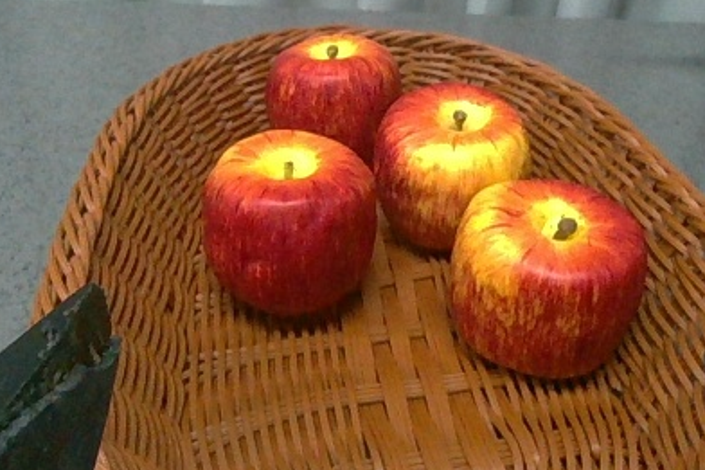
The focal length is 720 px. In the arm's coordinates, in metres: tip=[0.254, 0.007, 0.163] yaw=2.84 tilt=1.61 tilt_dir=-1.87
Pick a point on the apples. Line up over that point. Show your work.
Apples: at (290, 220)
Spot straight below the gripper: below the image
Offset right in the image ≈ -0.020 m
Offset up in the image ≈ 0.133 m
Image right, in the arm's axes = (cos(yaw), sin(yaw)) = (cos(2.84), sin(2.84)) = (-0.955, 0.297)
Image up, in the arm's axes = (-sin(yaw), cos(yaw)) = (-0.297, -0.955)
Move = offset right × image right + offset up × image up = -0.020 × (-0.955, 0.297) + 0.133 × (-0.297, -0.955) = (-0.020, -0.133) m
Target = tip + move = (0.254, 0.007) + (-0.020, -0.133) = (0.234, -0.126) m
Length of the move = √((-0.020)² + (-0.133)²) = 0.134 m
Lined up before moving (within 0.02 m)? 0.134 ≥ 0.02, so no
